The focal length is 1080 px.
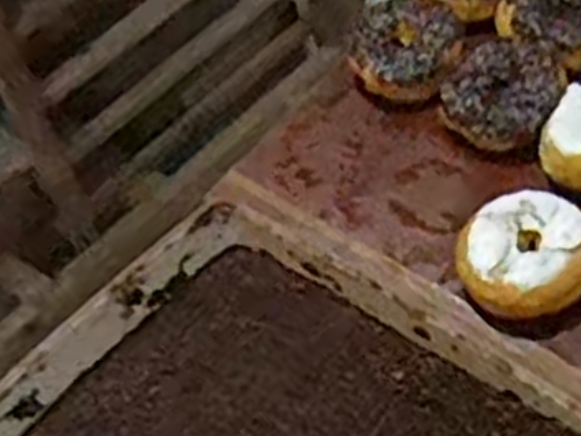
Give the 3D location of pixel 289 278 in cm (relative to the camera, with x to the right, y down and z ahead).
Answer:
(0.0, 4.2, 76.2)

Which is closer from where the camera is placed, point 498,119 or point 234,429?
point 234,429

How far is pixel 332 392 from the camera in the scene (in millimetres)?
712

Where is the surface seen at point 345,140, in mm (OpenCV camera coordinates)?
(45, -63, 880)

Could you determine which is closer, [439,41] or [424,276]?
[424,276]

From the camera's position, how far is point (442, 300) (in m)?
0.767

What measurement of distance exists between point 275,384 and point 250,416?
0.087 ft

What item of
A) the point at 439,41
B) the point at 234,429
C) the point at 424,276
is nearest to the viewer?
the point at 234,429

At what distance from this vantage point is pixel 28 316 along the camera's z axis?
66.48 inches

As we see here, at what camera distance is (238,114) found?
192.2cm

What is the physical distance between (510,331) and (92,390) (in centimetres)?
28.7

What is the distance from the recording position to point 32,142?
1.603 m

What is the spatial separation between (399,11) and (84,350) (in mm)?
393

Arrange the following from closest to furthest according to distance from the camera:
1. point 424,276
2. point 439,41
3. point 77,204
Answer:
point 424,276
point 439,41
point 77,204

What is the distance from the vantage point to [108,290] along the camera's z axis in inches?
29.55

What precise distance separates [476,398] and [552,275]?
0.329ft

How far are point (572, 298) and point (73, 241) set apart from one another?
3.654 feet

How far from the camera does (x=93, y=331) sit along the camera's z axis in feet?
2.440

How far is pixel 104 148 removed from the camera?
67.68 inches

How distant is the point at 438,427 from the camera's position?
0.675 m

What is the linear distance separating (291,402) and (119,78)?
1.128m

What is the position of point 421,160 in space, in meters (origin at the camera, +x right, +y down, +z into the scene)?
(0.104, -0.045, 0.849)
